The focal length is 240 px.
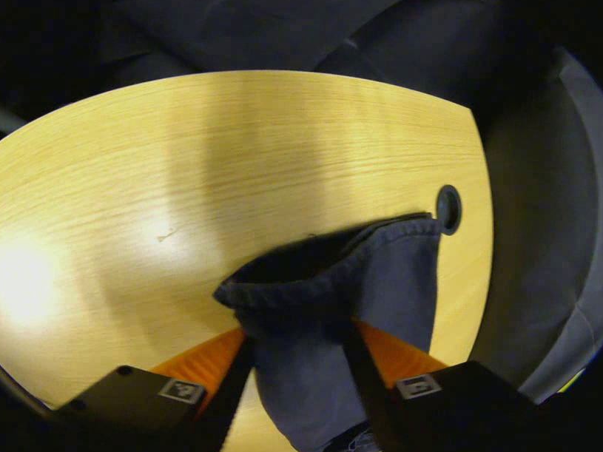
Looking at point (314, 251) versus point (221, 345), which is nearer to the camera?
point (221, 345)

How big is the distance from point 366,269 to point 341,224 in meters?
0.045

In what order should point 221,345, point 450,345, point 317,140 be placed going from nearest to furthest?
point 221,345 → point 317,140 → point 450,345

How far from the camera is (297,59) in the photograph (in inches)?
16.43

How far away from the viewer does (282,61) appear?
1.408 feet

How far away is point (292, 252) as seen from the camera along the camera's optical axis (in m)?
0.154

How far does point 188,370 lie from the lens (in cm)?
7.1

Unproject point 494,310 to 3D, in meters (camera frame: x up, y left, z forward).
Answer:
(-0.177, -0.363, 0.306)

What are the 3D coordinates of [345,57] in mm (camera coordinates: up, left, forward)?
(434, -99, 400)

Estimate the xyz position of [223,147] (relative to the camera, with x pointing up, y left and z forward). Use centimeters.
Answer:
(5.8, 5.1, 14.1)

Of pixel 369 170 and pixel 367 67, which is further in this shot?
pixel 367 67

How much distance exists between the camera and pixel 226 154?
142 millimetres

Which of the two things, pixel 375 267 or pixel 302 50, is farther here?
pixel 302 50

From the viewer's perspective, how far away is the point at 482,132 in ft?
0.908

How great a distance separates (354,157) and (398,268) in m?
0.107

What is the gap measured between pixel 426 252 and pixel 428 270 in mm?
20

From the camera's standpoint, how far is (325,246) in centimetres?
16.1

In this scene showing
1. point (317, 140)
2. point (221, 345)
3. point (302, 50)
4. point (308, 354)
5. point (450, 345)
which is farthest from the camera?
point (302, 50)

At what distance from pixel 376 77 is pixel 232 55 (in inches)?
13.75

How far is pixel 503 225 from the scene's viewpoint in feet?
0.924

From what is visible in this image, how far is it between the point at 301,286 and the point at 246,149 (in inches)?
4.14

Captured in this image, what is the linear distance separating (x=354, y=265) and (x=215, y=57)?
638mm

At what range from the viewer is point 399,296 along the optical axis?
179mm
